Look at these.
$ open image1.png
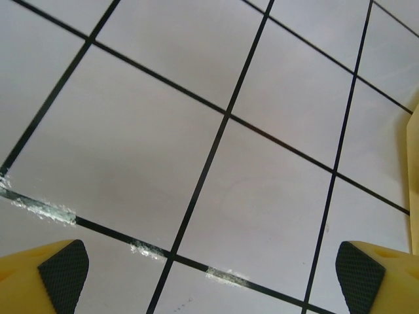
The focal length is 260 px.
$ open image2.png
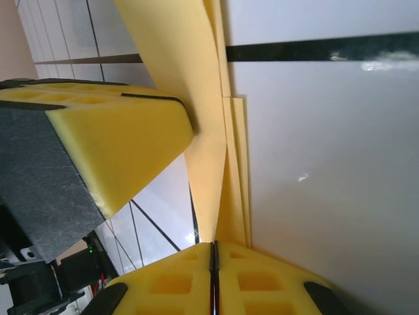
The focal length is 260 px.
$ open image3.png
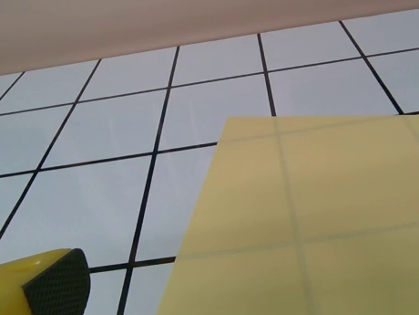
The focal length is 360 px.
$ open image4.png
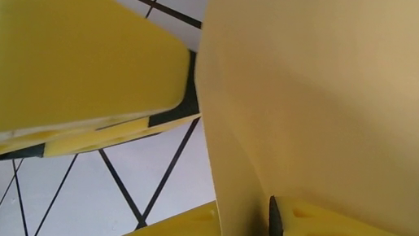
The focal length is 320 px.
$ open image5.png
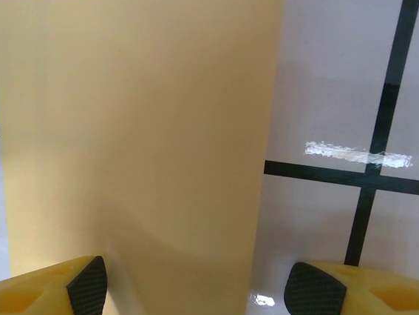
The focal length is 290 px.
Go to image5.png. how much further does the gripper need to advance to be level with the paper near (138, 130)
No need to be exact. 7 mm
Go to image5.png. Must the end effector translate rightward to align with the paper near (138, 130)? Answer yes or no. no
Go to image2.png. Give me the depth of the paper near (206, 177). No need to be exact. 93 mm
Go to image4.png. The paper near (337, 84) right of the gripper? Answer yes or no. yes
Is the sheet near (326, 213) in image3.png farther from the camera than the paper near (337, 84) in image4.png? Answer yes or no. yes
